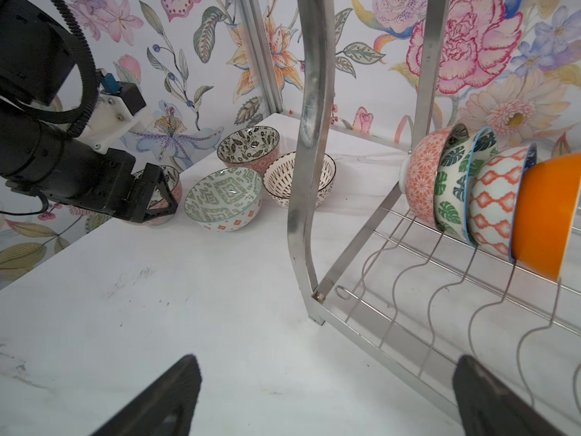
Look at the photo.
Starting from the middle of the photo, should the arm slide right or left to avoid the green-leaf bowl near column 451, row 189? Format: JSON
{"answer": "left"}
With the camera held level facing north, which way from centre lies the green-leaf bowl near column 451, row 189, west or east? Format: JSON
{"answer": "east"}
